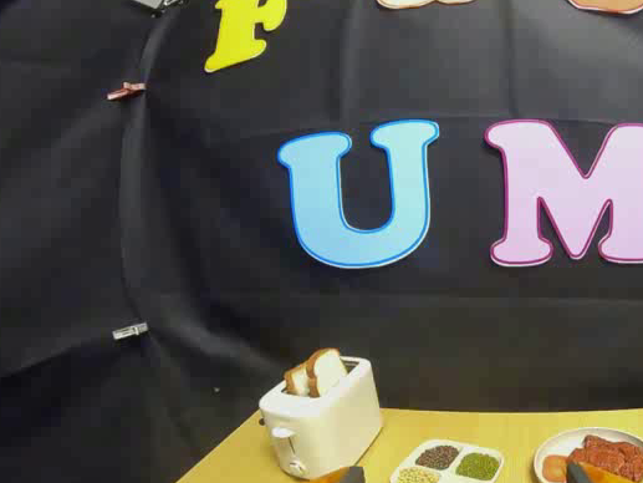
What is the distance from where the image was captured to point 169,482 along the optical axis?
0.970 meters

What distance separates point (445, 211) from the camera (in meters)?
0.744

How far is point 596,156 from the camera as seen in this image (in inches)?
24.31

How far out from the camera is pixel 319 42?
0.822m

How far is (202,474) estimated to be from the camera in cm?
63.5

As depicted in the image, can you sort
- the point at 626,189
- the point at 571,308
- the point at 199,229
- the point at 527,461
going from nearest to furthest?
the point at 527,461
the point at 626,189
the point at 571,308
the point at 199,229

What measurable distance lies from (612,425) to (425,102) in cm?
79.9

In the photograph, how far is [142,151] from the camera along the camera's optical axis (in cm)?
102.4

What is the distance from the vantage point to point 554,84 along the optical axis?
0.638 metres

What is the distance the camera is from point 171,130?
0.999 m

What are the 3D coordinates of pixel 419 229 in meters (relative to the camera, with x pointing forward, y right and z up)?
(0.767, 0.186, 0.027)

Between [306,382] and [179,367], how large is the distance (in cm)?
57.5

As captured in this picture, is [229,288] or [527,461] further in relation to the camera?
[229,288]

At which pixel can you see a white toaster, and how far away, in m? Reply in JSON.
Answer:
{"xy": [322, 420], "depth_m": 0.563}

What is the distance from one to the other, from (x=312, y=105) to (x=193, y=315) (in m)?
0.645

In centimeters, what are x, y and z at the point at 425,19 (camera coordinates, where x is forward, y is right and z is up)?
(72.8, 15.8, 54.7)

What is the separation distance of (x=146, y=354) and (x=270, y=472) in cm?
58.3

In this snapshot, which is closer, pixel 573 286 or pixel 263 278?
pixel 573 286
